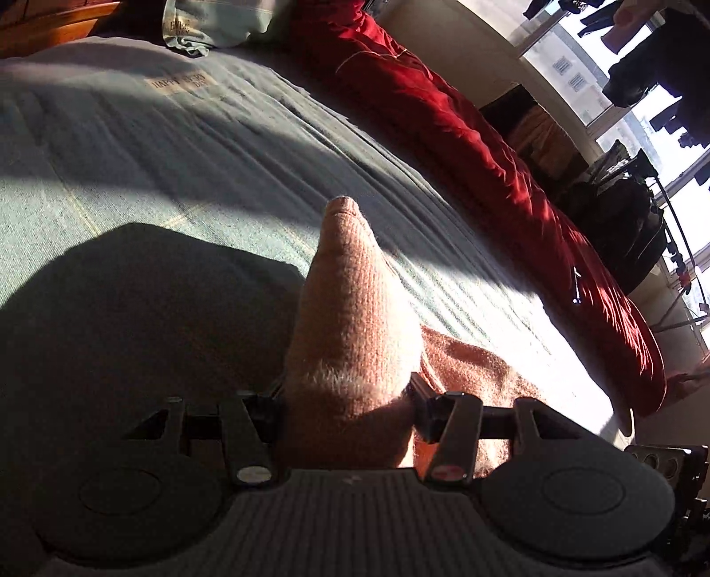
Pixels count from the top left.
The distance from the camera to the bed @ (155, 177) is 24.3 cm.
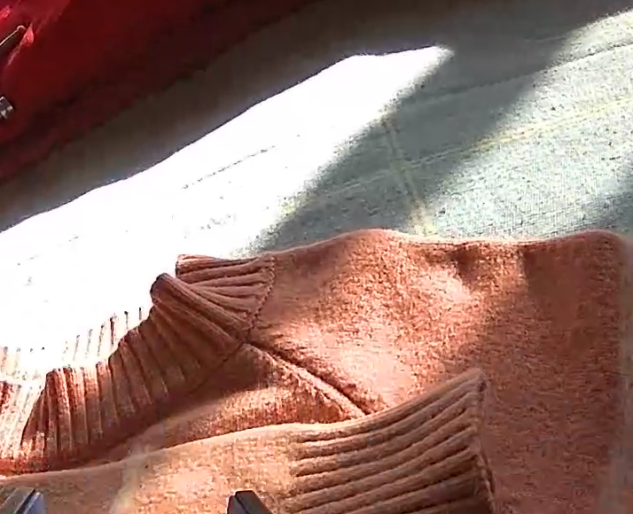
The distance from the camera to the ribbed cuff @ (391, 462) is 16.8 cm.
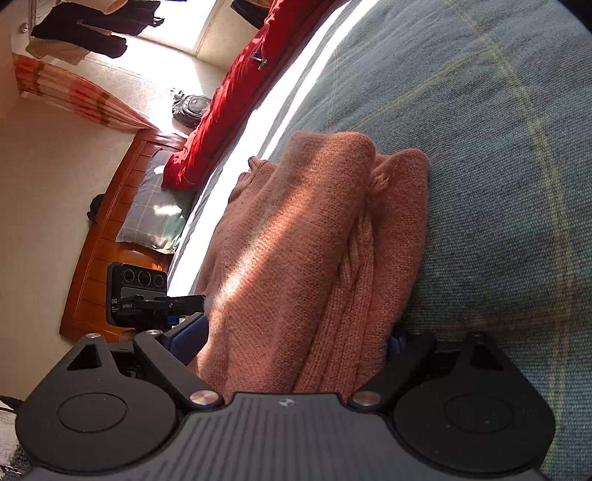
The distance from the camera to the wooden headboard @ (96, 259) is 129.5 cm.
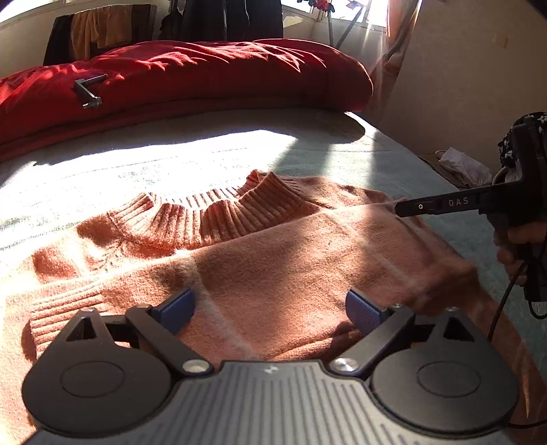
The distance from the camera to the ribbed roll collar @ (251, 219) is 22.7 cm.
